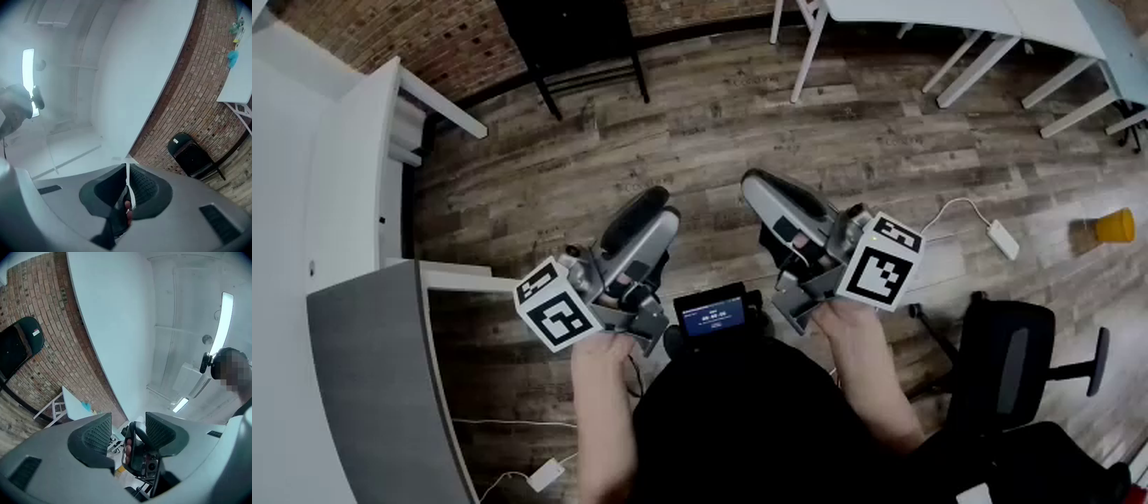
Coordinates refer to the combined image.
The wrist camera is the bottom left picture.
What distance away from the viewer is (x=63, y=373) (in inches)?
33.42

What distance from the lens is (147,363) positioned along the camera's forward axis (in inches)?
84.83

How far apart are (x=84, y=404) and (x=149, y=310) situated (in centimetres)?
228.2

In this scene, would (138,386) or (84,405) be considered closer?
(84,405)

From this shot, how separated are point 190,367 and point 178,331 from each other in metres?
0.852

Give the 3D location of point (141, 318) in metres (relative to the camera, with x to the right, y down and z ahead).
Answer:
(0.293, -1.134, 1.182)

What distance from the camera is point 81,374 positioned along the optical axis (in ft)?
3.500

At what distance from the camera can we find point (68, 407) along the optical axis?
669mm

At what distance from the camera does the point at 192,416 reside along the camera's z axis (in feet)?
7.468

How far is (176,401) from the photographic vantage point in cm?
232.0

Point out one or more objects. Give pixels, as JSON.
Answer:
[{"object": "chair", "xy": [13, 348]}]

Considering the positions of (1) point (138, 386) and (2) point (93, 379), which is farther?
(1) point (138, 386)

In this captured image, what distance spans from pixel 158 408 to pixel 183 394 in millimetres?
2063

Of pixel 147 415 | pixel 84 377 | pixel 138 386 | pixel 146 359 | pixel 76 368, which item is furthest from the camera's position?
pixel 138 386

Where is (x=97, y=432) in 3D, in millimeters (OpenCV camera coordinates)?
(-35, 66, 76)

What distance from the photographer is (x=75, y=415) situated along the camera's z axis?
0.667 m

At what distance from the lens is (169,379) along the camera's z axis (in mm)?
2305

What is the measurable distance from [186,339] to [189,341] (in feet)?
0.265
